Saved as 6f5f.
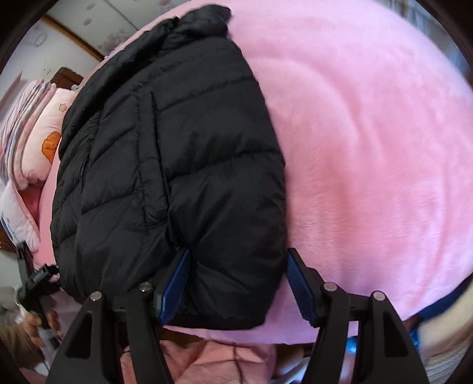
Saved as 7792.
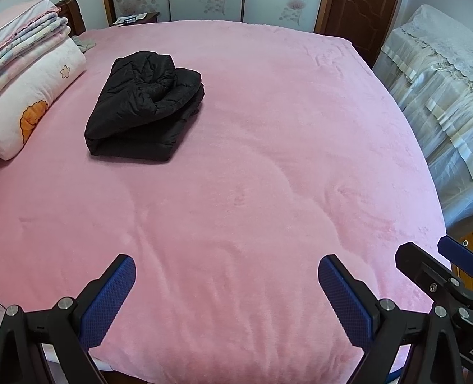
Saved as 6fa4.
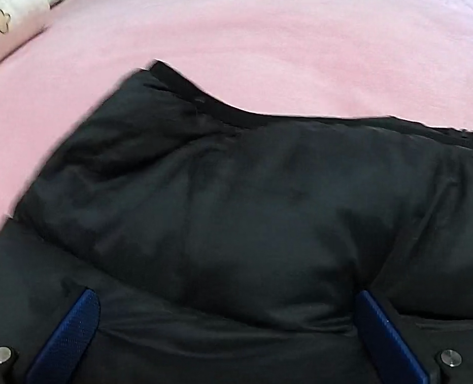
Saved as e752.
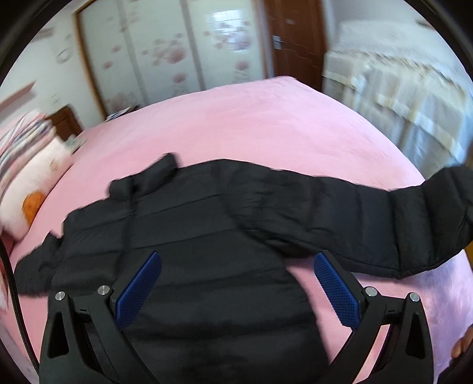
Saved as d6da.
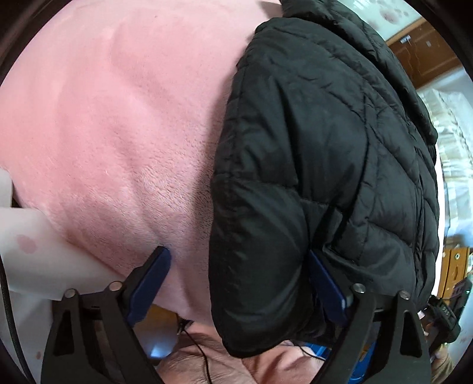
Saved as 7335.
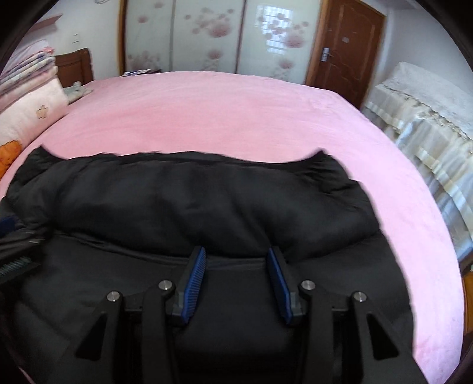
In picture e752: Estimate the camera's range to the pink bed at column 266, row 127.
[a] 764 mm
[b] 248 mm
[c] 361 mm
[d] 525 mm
[d] 525 mm

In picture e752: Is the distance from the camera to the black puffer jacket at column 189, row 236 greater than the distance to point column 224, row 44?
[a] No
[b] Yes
[a] No

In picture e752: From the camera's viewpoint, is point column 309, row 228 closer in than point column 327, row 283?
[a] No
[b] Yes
[a] No

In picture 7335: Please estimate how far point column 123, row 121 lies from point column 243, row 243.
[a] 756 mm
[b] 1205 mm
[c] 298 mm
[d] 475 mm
[d] 475 mm

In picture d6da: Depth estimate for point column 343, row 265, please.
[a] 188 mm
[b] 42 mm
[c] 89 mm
[c] 89 mm

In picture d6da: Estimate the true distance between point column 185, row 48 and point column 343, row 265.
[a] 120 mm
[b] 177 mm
[b] 177 mm

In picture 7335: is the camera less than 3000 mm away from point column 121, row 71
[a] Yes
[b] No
[a] Yes

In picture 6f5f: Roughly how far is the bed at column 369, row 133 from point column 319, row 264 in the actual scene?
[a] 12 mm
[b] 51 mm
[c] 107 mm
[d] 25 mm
[c] 107 mm

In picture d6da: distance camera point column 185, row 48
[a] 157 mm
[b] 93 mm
[b] 93 mm

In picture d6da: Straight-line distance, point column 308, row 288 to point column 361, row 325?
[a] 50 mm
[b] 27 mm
[a] 50 mm

